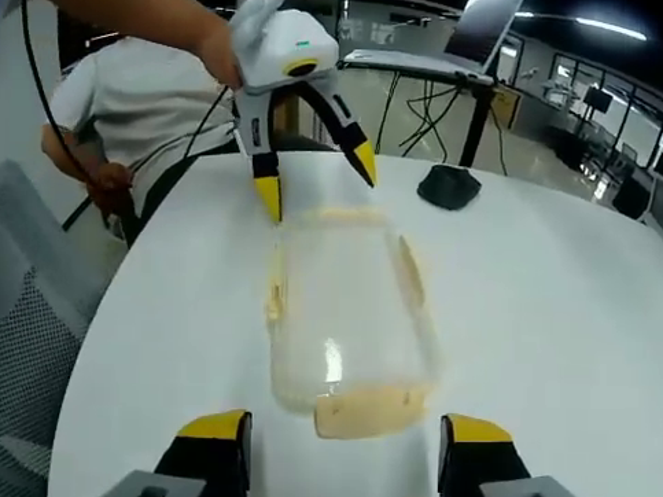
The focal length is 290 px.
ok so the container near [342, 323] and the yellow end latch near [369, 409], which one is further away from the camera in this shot The container
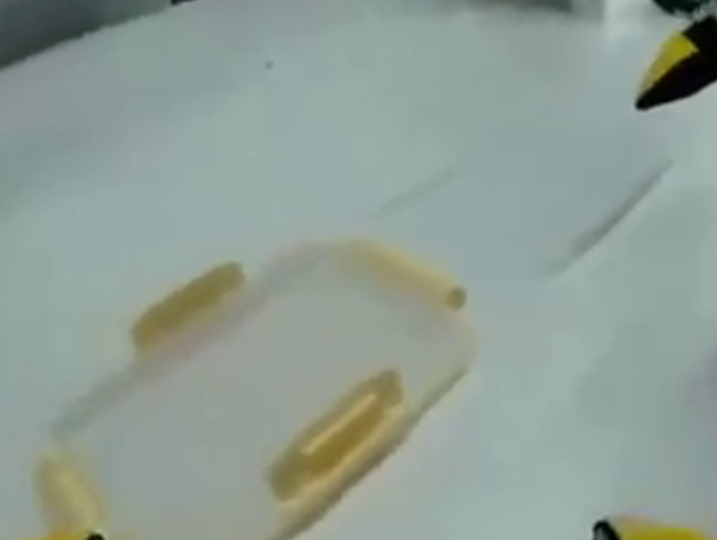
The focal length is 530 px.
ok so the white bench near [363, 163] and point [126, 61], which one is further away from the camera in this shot Point [126, 61]
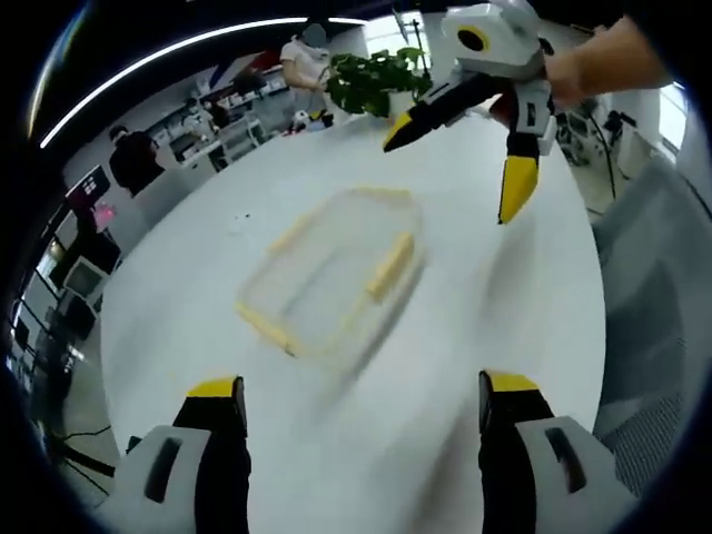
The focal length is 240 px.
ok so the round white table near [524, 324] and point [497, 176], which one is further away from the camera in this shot Point [497, 176]
